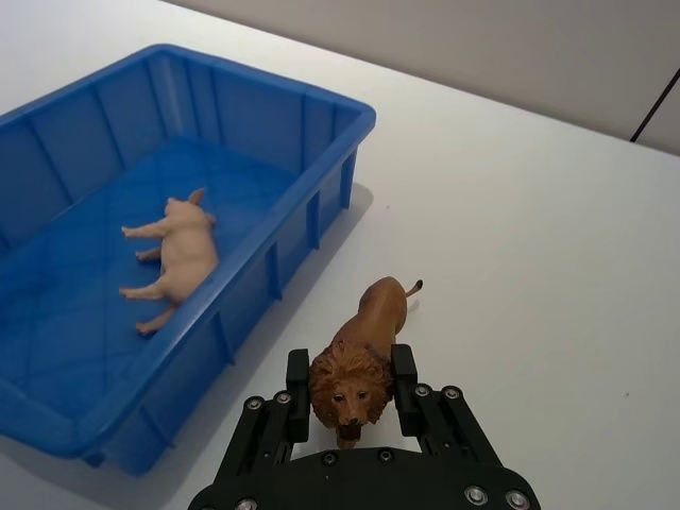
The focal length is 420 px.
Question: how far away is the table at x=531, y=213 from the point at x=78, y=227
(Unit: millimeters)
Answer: 325

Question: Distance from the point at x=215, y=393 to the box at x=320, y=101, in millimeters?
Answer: 190

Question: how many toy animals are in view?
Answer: Two toy animals

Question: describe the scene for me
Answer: A black gripper has its two fingers on either side of a brown toy lion on a white surface. To the left is a blue plastic bin with a pale pink toy pig lying on its side in it.

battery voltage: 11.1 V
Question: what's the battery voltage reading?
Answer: 11.1 V

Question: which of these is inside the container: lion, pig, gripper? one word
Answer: Pig

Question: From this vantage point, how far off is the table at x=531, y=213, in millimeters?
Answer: 325

